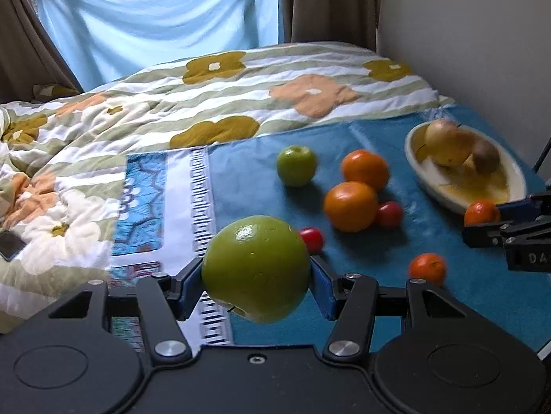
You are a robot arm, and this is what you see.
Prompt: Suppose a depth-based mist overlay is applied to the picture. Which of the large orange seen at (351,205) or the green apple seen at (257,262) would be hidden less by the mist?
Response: The green apple.

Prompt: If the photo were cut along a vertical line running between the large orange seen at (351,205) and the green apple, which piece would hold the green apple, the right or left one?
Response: Left.

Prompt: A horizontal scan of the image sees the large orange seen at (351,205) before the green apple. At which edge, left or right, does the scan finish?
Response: Left.

